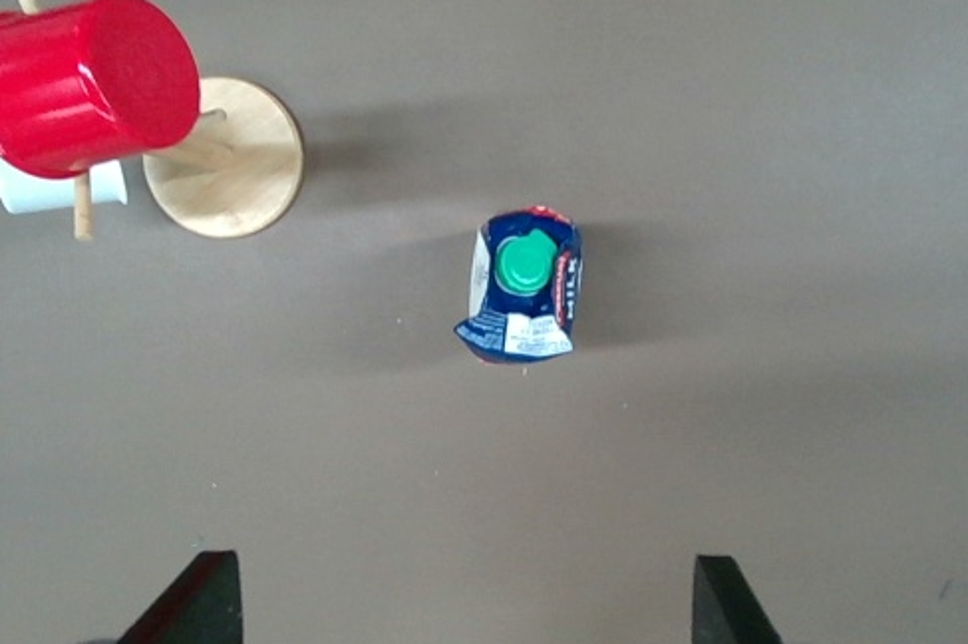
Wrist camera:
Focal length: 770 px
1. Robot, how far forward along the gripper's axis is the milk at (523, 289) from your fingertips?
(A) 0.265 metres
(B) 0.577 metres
(A)
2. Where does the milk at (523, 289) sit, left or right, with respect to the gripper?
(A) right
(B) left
(A)
